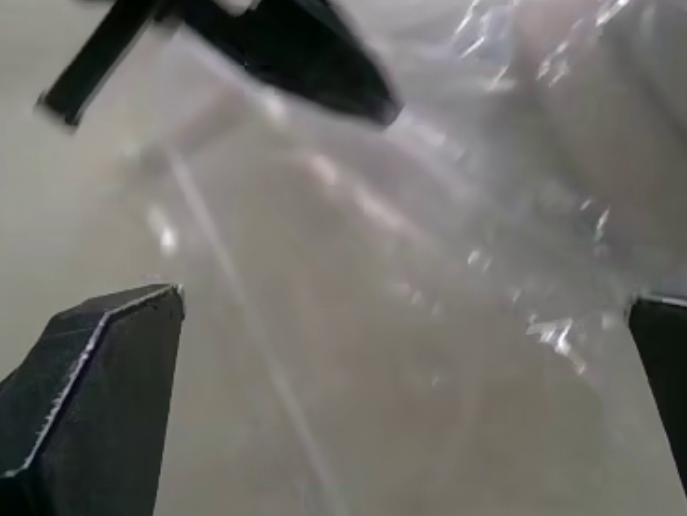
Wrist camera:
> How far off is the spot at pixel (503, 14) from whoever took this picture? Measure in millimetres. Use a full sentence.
The spot at pixel (503, 14) sits 232 millimeters from the camera.
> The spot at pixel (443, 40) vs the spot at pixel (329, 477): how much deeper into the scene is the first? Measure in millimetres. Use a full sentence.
The camera's distance to the spot at pixel (443, 40) is greater than its distance to the spot at pixel (329, 477) by 72 millimeters.
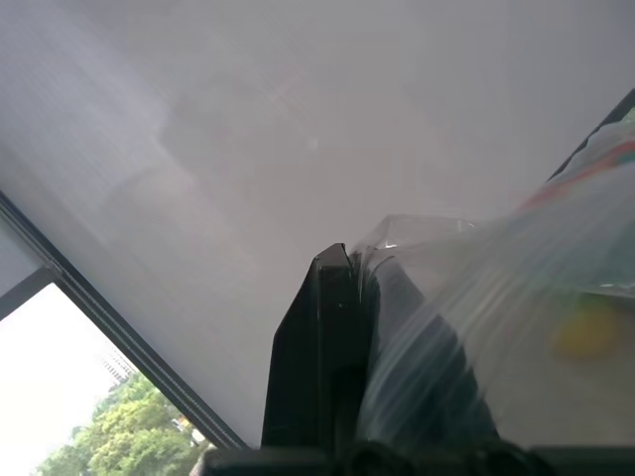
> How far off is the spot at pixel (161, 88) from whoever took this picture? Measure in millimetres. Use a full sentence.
The spot at pixel (161, 88) sits 558 millimeters from the camera.
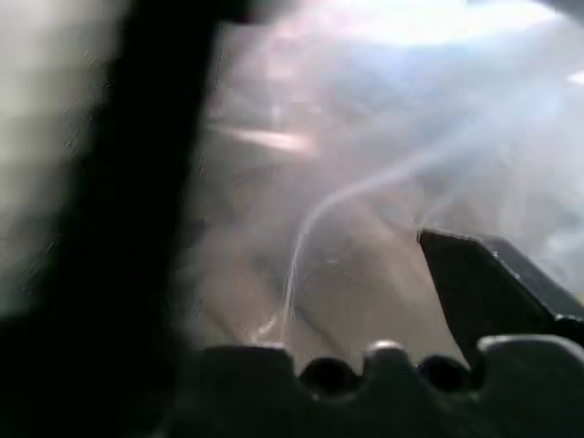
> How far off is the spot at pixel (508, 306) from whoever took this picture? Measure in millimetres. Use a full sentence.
The spot at pixel (508, 306) sits 70 millimeters from the camera.
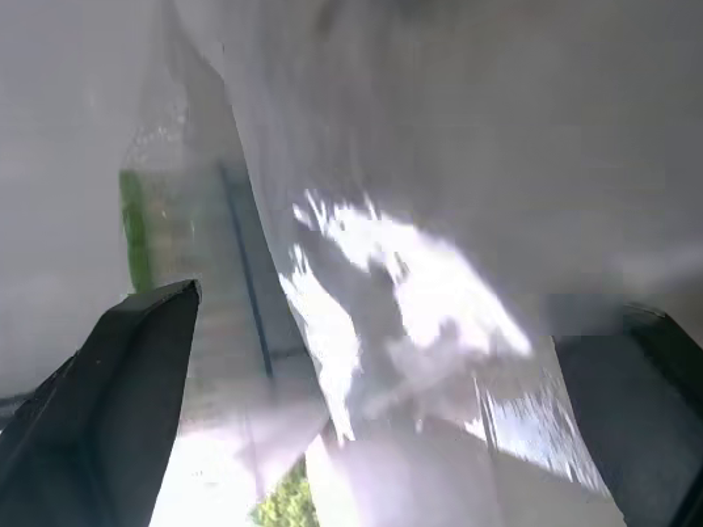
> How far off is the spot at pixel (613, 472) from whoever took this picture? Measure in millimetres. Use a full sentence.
The spot at pixel (613, 472) sits 85 millimeters from the camera.
